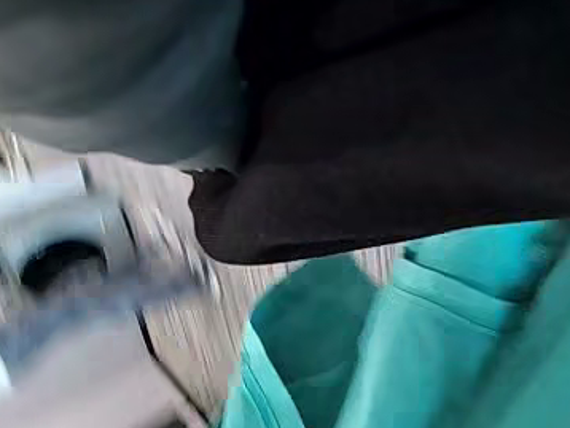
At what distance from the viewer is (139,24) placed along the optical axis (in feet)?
0.235

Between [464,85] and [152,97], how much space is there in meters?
0.065

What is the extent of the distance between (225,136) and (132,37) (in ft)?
0.113

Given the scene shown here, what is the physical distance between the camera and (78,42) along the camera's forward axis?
0.071m

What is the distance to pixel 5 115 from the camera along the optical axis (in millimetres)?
84

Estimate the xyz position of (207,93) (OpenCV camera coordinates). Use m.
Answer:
(-0.015, -0.024, 0.093)

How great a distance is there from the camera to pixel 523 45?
108 millimetres

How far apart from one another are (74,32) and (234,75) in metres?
0.035

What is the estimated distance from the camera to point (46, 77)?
0.075 meters

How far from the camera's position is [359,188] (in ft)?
0.354

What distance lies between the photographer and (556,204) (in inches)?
4.11

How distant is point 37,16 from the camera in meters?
0.065

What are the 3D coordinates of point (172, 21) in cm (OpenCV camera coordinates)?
(-1.8, -3.0, 7.4)

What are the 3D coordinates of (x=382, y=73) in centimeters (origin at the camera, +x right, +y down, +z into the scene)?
(2.1, -3.0, 10.1)

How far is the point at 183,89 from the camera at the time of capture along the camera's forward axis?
0.089 meters
